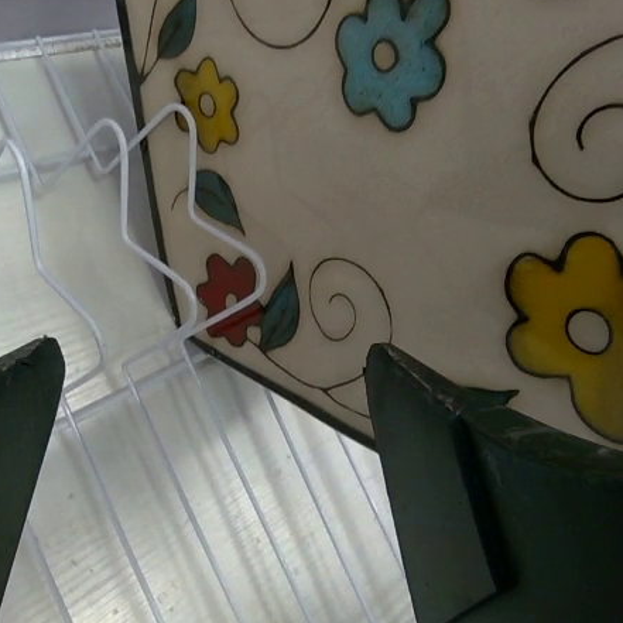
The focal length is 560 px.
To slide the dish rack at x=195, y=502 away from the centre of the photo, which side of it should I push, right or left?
Right
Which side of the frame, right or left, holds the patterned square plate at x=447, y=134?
Right
